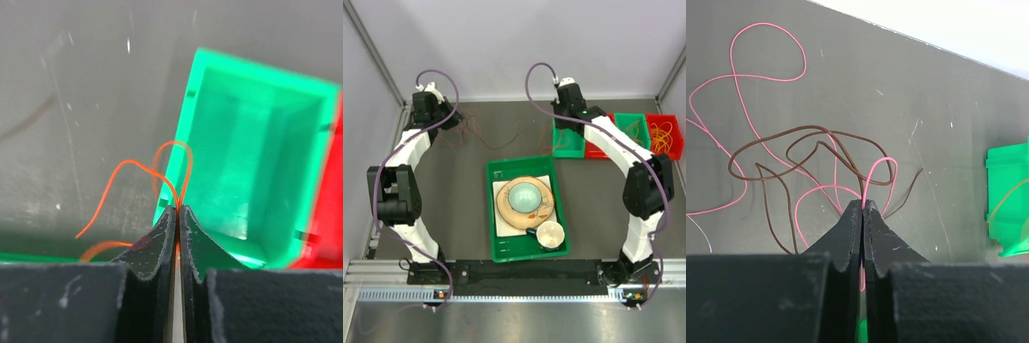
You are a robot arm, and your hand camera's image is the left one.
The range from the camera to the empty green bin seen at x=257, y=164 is 29.7 centimeters.
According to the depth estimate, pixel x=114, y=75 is 30.4 centimeters from the camera.
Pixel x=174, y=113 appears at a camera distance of 30.2 centimeters.
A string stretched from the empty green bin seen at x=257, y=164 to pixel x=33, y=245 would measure 25.7 centimeters.
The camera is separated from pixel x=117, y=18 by 30.4 centimeters.
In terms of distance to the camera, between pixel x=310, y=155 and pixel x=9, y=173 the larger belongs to pixel x=9, y=173.
